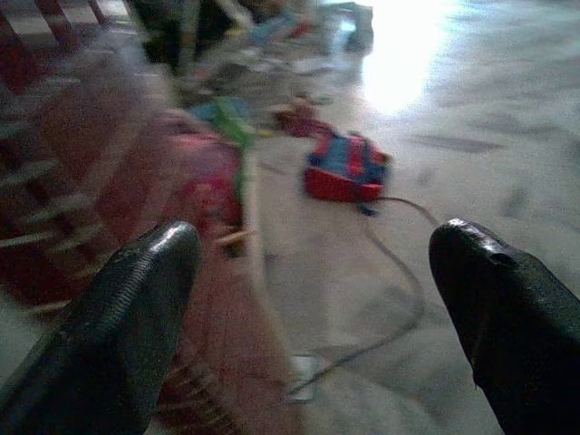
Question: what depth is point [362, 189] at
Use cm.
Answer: Maybe 104.7 cm.

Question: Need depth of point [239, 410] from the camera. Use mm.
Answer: I'd say 351 mm.

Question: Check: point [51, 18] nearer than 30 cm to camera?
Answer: Yes.

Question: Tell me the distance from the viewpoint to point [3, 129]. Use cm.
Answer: Estimated at 13.3 cm.

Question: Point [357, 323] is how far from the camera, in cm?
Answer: That's 83.4 cm.

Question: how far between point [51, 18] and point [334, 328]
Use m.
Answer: My estimate is 0.775 m.

